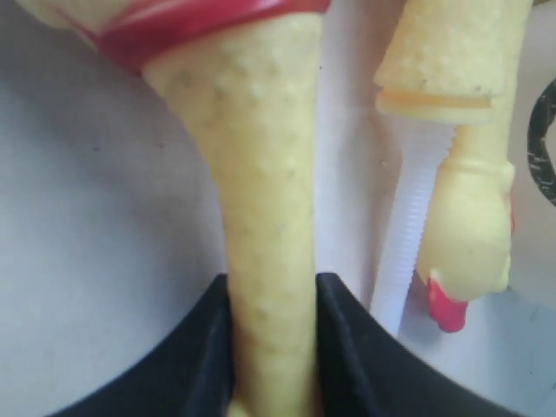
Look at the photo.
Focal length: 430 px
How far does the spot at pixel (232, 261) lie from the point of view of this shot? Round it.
0.09 m
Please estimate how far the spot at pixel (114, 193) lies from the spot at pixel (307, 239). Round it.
0.06 m
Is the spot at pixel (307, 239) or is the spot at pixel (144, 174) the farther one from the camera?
The spot at pixel (144, 174)
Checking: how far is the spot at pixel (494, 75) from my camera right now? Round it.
0.13 m
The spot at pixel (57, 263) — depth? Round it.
0.11 m
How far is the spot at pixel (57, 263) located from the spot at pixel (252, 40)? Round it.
0.08 m
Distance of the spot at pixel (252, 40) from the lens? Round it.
0.07 m
